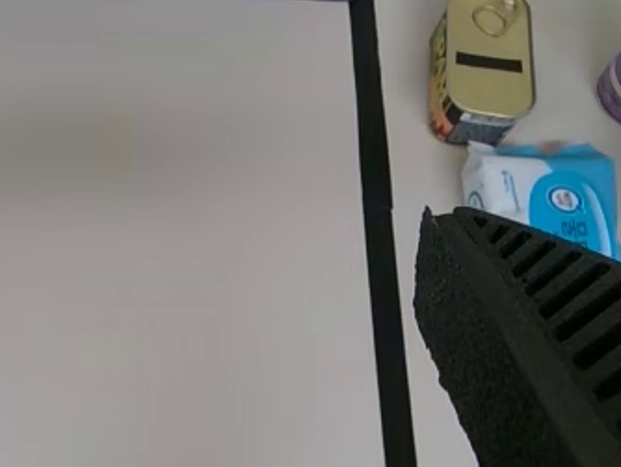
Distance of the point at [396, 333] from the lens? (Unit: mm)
Roughly 456 mm from the viewpoint.
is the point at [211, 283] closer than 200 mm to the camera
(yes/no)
no
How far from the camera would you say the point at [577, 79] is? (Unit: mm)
I'd say 545 mm.
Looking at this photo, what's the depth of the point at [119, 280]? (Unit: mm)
It's 443 mm away.
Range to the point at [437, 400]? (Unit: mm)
It's about 445 mm away.
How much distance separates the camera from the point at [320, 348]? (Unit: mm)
Around 446 mm.
